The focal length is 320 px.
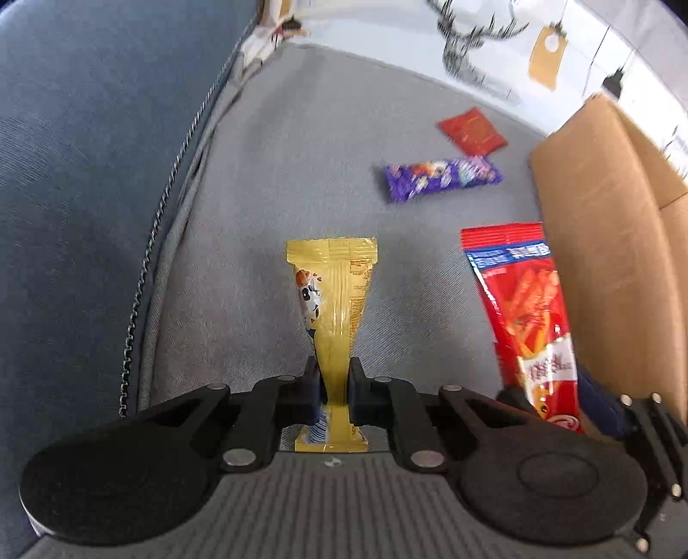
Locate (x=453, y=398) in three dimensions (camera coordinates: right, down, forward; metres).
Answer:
(0.034, 0.032, 0.084)

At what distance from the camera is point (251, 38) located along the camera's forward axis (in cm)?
25.8

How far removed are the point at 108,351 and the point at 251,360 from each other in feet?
0.28

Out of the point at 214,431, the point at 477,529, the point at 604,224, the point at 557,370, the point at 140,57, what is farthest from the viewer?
the point at 604,224

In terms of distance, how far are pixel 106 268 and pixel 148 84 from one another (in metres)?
0.09

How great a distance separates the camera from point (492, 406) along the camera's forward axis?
79 millimetres

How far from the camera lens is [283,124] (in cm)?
24.1

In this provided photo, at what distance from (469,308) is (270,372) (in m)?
0.15

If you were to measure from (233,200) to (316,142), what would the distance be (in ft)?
0.28

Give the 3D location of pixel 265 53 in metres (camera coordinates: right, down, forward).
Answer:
(-0.074, -0.248, 0.267)

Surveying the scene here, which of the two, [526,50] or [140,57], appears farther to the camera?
[526,50]

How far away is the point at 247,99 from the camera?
0.24m

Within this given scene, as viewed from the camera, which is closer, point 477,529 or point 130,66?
point 477,529

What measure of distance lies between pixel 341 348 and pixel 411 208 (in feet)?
0.50

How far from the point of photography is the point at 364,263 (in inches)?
5.33

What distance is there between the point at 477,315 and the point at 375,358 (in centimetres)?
9.0

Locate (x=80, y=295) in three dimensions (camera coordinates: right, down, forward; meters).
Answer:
(-0.096, 0.003, 0.092)

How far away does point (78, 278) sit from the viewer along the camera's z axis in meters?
0.09

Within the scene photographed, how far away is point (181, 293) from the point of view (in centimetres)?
17.9

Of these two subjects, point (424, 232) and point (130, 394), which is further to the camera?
point (424, 232)

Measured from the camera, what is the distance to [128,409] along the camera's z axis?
0.13 meters

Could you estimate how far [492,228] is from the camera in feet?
0.50

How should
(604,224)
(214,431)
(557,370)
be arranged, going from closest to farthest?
1. (214,431)
2. (557,370)
3. (604,224)
